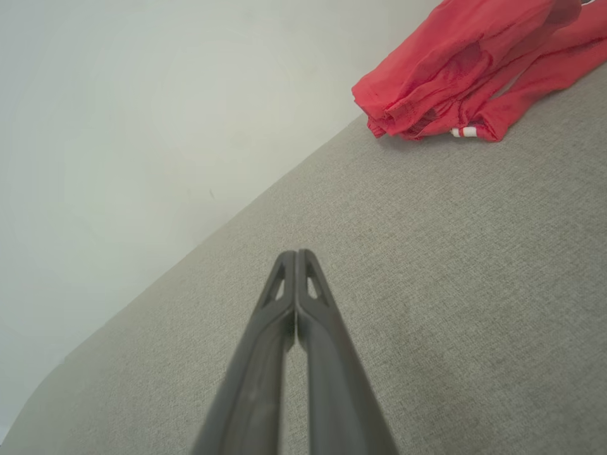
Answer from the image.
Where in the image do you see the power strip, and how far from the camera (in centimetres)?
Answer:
Not in this picture.
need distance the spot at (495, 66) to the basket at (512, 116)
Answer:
Not visible.
camera to the garment at (472, 69) distance pls
Answer:
Roughly 21.5 centimeters.
